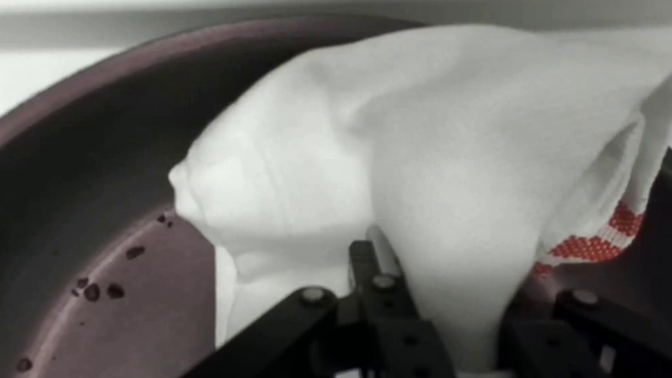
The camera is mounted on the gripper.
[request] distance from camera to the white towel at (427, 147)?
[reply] 13.9 cm
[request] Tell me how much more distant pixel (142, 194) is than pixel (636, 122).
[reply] 4.8 cm
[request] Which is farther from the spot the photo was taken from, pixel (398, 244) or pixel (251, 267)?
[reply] pixel (251, 267)
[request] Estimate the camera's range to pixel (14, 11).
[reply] 18.4 cm
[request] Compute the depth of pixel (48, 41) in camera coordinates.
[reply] 19.9 cm
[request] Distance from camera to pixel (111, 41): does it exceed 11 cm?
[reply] yes
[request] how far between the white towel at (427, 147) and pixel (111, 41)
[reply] 14.3 cm
